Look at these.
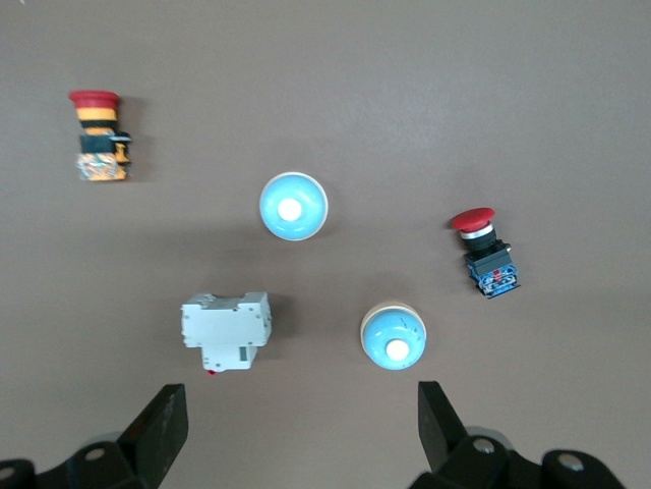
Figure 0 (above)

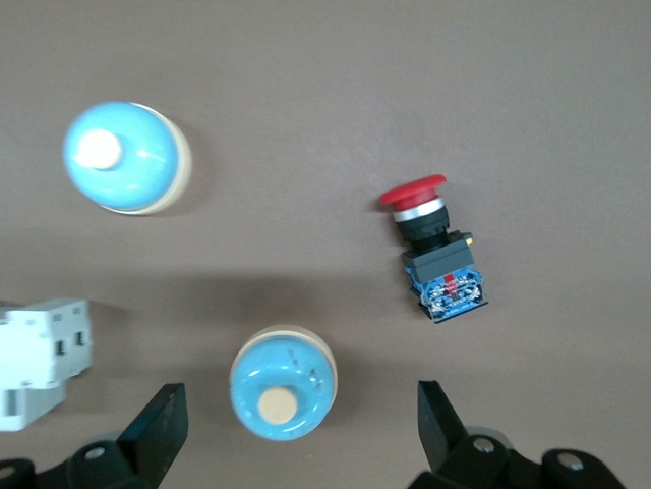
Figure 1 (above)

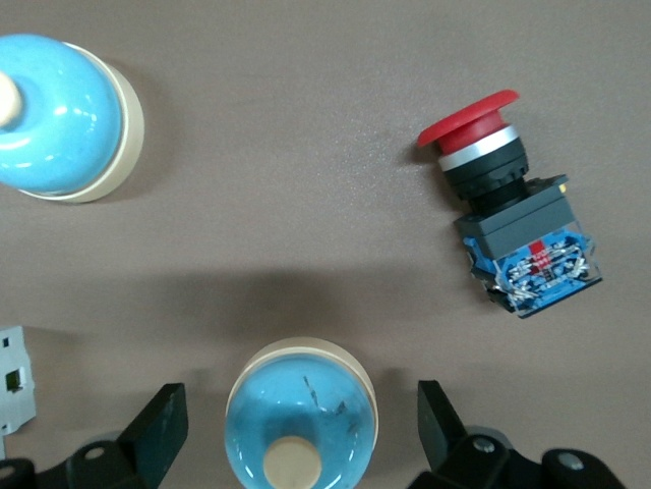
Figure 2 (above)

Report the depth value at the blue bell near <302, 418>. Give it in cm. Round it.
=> around 14 cm
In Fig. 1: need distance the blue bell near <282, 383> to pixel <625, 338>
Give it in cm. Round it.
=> around 22 cm
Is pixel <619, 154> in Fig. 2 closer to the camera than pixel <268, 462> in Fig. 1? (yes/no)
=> yes
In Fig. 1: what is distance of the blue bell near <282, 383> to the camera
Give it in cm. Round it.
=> around 21 cm
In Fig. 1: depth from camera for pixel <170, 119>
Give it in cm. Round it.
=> around 24 cm
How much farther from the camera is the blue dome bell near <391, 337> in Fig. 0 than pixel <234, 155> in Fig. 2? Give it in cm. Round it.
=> 19 cm
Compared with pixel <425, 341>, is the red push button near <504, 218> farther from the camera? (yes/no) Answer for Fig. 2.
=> no
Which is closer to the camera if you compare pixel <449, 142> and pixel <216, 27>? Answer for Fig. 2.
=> pixel <449, 142>
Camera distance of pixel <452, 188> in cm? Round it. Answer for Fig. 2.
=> around 15 cm
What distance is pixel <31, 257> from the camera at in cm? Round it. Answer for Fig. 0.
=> around 39 cm
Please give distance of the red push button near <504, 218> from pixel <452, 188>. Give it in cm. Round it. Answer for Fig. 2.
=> around 2 cm
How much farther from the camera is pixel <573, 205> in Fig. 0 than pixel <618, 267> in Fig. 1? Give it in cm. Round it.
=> 13 cm
